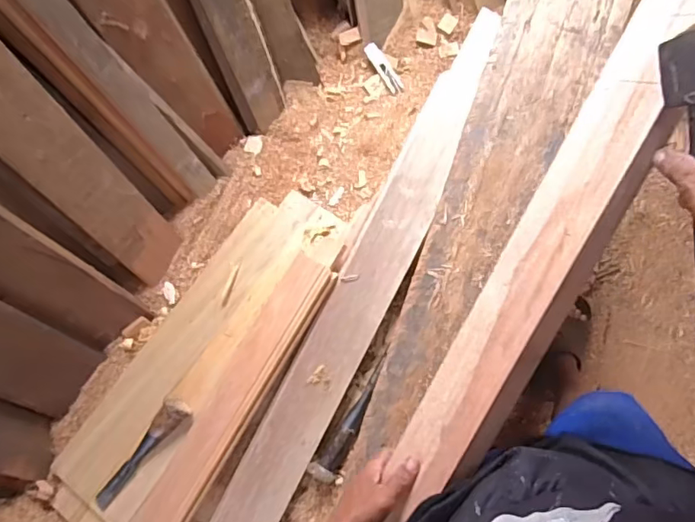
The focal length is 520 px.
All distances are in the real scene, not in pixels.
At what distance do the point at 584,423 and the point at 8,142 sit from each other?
2.881 feet

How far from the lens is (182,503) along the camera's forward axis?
86.0 centimetres

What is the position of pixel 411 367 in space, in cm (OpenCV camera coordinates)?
(9.8, 16.0, 75.6)

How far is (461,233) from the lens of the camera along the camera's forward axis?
2.542ft

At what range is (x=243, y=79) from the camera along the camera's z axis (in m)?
1.094

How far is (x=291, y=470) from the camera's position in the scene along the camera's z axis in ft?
2.861

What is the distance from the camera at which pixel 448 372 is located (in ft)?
1.919

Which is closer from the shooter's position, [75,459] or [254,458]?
[254,458]

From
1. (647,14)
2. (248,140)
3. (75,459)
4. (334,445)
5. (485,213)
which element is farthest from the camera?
(248,140)

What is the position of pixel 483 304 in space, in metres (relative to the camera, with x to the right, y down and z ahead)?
(0.155, 0.049, 0.569)

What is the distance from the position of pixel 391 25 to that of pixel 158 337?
0.839m

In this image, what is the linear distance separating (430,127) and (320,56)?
17.77 inches

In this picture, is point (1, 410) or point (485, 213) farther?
point (1, 410)

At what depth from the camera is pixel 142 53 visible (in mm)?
938

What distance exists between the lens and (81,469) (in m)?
0.972

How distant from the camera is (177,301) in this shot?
3.437 feet

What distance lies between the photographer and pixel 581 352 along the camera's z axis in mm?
1179

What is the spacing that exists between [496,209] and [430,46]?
64.2cm

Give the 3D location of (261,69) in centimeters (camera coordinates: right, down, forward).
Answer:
(-16.3, -37.4, 110.1)

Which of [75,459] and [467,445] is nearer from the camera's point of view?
[467,445]

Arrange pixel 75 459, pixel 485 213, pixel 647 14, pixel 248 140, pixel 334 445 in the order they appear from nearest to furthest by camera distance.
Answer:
1. pixel 647 14
2. pixel 485 213
3. pixel 334 445
4. pixel 75 459
5. pixel 248 140

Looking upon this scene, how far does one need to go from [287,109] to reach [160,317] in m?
0.512

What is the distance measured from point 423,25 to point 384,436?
0.965 metres
